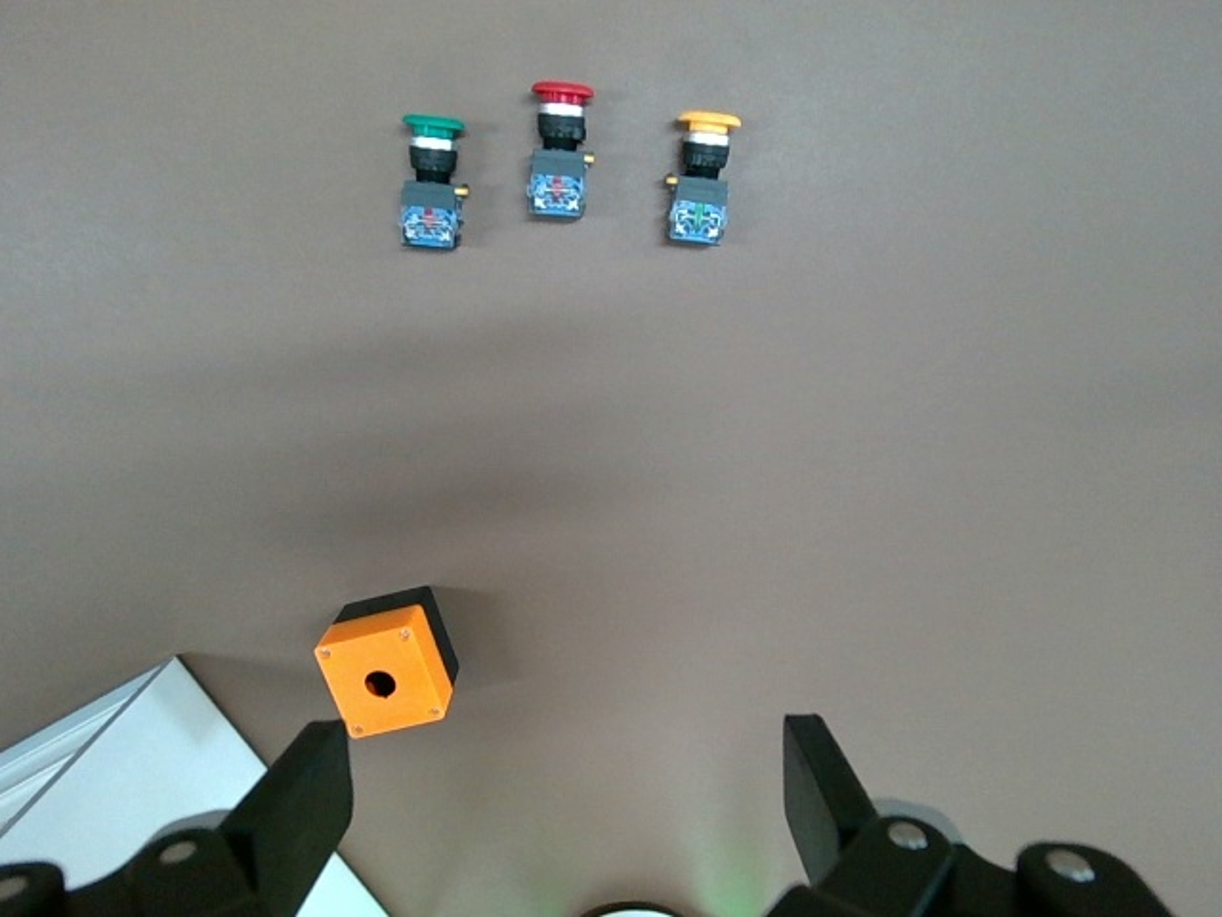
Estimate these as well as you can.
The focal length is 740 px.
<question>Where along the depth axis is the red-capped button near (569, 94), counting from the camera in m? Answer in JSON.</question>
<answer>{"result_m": 0.437}</answer>
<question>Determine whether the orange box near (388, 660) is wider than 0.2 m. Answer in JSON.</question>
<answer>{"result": false}</answer>
